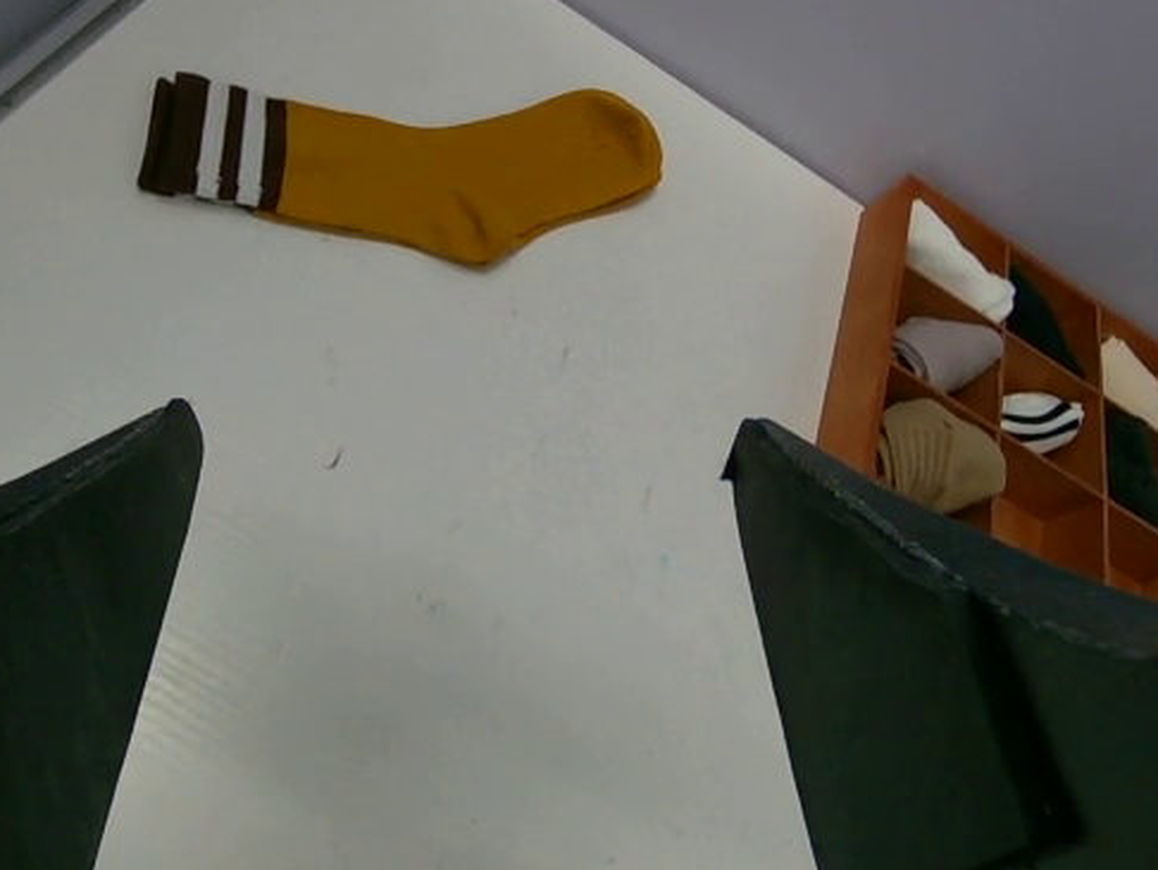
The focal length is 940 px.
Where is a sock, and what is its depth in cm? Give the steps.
Pixel: (461, 194)
Endpoints: (144, 162), (654, 183)
Apparent size = √((654 − 144)² + (183 − 162)²) = 510 px
Physical size ≈ 29.9 cm
Depth = focal length × physical size ÷ apparent size = 940 × 29.9 ÷ 510 = 55.1 cm
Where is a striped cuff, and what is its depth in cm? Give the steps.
Pixel: (215, 146)
Endpoints: (151, 130), (285, 150)
Apparent size = √((285 − 151)² + (150 − 130)²) = 135 px
Physical size ≈ 6.7 cm
Depth = focal length × physical size ÷ apparent size = 940 × 6.7 ÷ 135 = 46.7 cm
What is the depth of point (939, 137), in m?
0.629
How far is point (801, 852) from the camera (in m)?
0.429
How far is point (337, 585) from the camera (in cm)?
40.4
